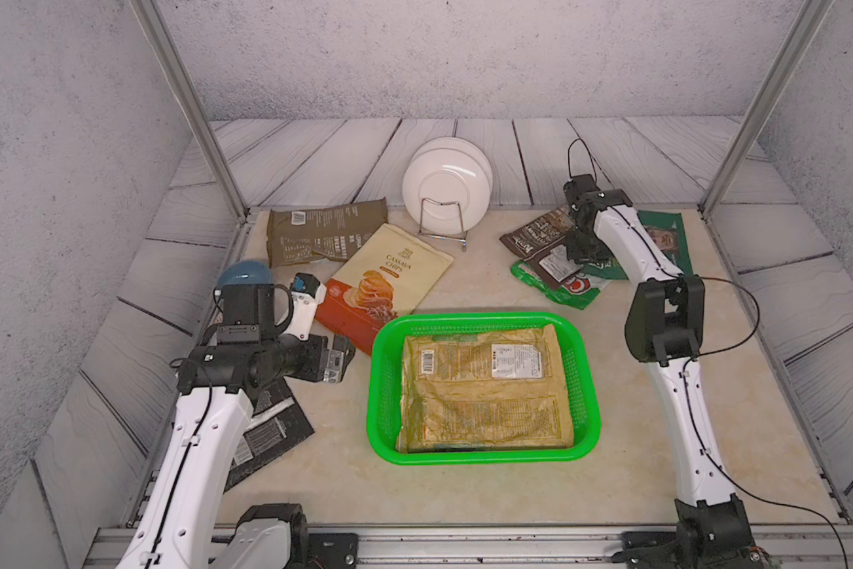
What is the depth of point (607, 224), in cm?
81.0
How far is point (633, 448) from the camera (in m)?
0.862
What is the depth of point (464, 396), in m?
0.876
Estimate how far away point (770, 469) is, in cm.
84.1
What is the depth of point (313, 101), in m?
1.052
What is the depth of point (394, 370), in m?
0.923
